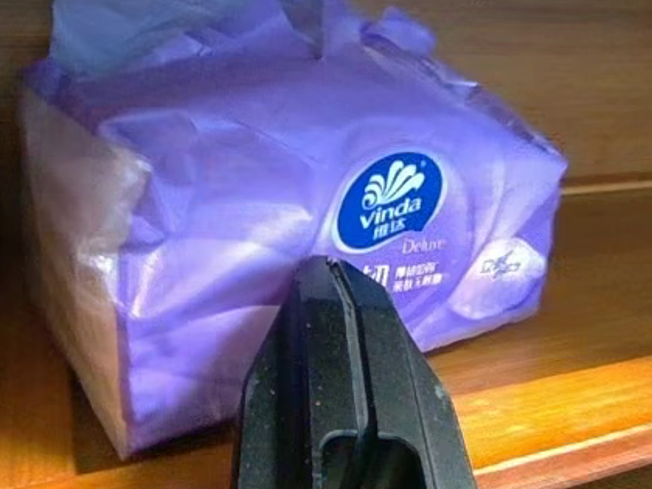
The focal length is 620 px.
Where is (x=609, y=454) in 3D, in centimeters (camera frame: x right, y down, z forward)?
(7.0, 5.2, 15.5)

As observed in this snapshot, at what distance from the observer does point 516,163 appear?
152 millimetres

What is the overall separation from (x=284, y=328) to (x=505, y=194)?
0.280 ft

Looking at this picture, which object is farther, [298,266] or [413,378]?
[298,266]

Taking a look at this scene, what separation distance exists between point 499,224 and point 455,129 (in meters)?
0.033

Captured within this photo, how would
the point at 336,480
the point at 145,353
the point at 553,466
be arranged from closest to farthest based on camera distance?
the point at 336,480 < the point at 145,353 < the point at 553,466

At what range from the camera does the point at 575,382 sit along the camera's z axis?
174mm

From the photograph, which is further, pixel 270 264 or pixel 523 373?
pixel 523 373

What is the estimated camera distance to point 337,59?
14.9cm

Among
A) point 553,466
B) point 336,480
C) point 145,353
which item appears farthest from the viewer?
point 553,466

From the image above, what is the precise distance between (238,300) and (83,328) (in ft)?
0.110

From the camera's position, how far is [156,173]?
0.104 metres

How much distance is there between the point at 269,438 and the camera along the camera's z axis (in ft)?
0.236

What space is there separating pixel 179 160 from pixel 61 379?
6.9 cm

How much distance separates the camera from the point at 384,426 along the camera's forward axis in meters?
0.072

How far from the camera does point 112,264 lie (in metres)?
0.105

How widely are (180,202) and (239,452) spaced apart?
1.91 inches

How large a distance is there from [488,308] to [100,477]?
11.1 centimetres

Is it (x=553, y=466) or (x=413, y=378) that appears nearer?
(x=413, y=378)

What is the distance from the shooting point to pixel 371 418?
2.89 inches

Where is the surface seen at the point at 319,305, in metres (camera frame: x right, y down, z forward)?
(-0.001, 0.009, 0.091)

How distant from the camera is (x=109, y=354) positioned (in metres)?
0.111

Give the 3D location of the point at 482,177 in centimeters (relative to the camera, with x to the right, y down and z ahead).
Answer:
(3.6, -1.6, 14.4)
